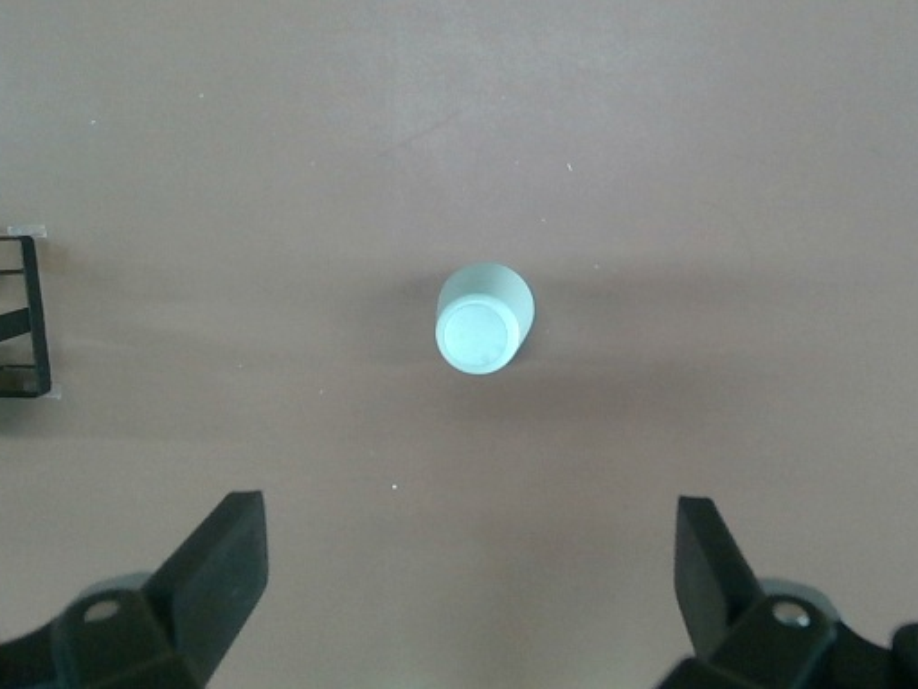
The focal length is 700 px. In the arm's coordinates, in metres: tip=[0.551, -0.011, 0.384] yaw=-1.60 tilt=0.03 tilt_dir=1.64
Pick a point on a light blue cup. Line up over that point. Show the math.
Light blue cup: at (486, 310)
Where the gripper would land: (518, 281)
Gap right in the image ≈ -0.019 m
Gap up in the image ≈ -0.009 m
Image right, in the arm's axes = (cos(yaw), sin(yaw)) = (cos(-1.60), sin(-1.60)) = (-0.029, -1.000)
Image up, in the arm's axes = (-sin(yaw), cos(yaw)) = (1.000, -0.029)
Move = gap right * image right + gap up * image up = -0.019 * (-0.029, -1.000) + (-0.009) * (1.000, -0.029) = (-0.008, 0.019) m
New position = tip + move = (0.551, -0.011) + (-0.008, 0.019) = (0.543, 0.008) m
Distance to move = sqrt((-0.008)^2 + 0.019^2) = 0.021 m
Lined up before the move (within 0.02 m)? 0.021 >= 0.02, so no
